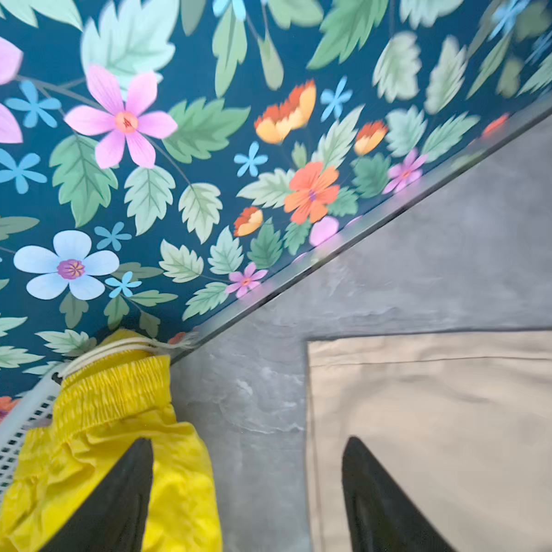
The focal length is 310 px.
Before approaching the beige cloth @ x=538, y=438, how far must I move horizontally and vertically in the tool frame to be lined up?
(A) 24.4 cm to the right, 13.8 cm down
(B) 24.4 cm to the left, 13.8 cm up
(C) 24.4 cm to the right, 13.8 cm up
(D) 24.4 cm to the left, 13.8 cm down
A
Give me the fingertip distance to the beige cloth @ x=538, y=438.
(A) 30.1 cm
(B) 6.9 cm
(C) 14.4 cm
A
